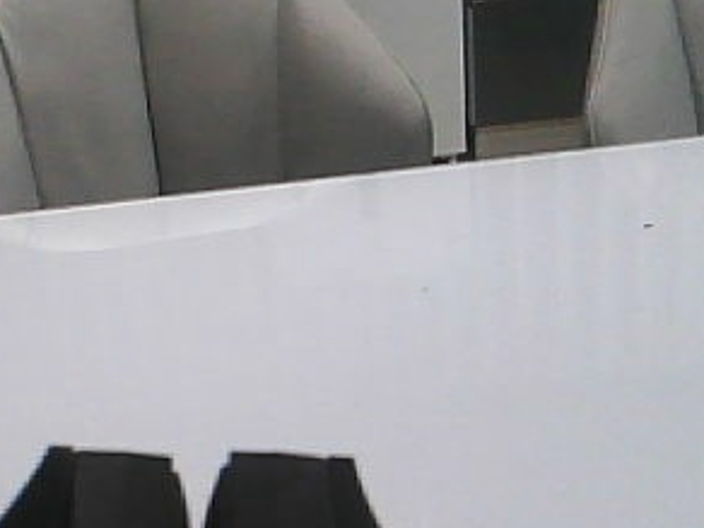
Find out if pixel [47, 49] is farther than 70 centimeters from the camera Yes.
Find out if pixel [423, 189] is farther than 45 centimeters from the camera Yes.
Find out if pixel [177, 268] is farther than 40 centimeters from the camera Yes.
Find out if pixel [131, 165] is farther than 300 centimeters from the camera No.
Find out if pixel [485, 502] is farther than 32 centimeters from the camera Yes.
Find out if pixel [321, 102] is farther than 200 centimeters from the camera No.
